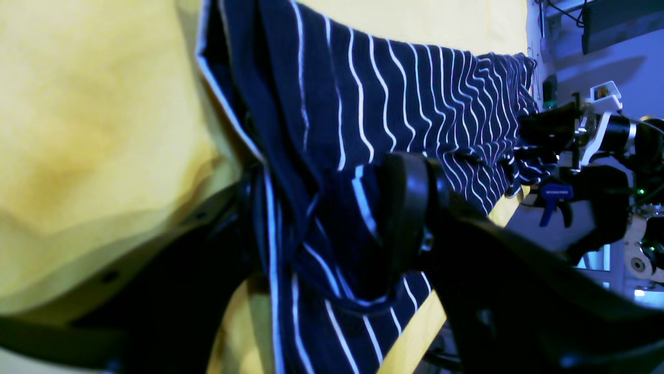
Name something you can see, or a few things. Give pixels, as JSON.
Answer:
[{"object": "T-shirt", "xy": [394, 93]}]

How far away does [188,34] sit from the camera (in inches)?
3.82

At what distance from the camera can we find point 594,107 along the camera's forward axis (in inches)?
16.69

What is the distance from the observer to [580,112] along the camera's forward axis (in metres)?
0.426
